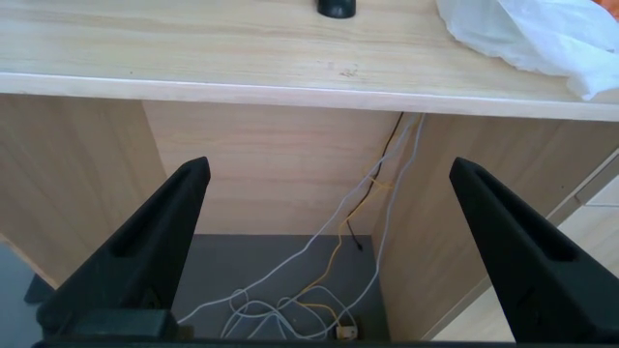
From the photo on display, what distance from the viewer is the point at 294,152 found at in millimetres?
965

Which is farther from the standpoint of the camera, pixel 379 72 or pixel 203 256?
pixel 203 256

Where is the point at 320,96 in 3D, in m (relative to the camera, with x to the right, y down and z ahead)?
(0.011, -0.073, 0.274)

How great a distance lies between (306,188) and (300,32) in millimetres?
752

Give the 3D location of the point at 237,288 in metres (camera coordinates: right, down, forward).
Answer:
(-0.249, 0.379, 1.124)

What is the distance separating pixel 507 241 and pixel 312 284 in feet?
3.649

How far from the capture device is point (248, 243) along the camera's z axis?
4.038 feet

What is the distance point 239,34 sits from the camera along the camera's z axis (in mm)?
339

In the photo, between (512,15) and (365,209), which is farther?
(365,209)

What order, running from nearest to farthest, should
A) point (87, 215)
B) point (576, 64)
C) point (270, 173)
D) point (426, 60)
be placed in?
1. point (576, 64)
2. point (426, 60)
3. point (87, 215)
4. point (270, 173)

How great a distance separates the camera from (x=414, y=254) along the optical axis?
89.8cm

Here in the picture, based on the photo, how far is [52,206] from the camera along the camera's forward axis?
541 millimetres

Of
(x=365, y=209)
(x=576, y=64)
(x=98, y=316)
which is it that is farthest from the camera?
(x=365, y=209)

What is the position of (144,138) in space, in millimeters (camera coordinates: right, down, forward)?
(-437, -114, 849)

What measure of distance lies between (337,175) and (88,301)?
0.986 meters

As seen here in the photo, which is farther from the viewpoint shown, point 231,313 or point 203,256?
point 203,256

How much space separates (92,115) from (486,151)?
767 millimetres

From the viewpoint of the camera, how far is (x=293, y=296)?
1.121m

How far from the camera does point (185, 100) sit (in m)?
0.265

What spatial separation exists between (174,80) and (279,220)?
0.981 meters

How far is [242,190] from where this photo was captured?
108.2 centimetres

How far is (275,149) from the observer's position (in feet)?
3.126

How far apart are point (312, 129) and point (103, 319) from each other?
2.814 feet
